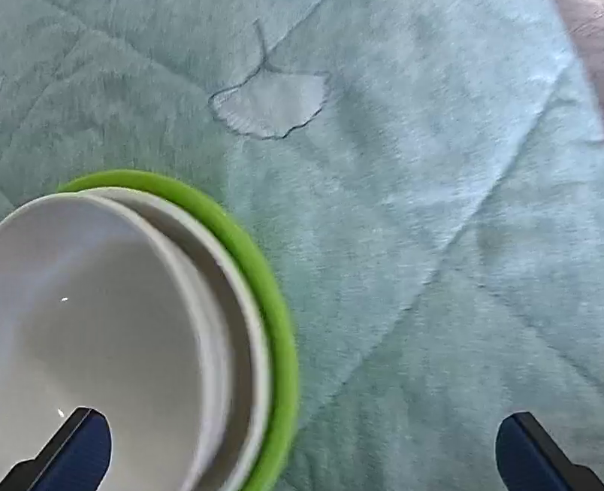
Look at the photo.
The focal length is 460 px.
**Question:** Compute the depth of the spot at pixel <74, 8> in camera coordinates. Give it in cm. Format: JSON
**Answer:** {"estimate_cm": 20.9}

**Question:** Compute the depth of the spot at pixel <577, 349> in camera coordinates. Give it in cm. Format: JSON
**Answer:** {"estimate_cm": 14.0}

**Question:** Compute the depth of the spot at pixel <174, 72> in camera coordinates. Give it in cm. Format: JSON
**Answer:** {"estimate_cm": 18.6}

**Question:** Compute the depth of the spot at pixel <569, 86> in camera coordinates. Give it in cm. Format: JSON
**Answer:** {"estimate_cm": 15.4}

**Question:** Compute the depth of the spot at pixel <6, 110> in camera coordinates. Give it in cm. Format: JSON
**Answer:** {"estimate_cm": 20.6}

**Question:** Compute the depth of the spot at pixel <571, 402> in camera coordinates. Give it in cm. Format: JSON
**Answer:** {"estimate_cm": 13.7}

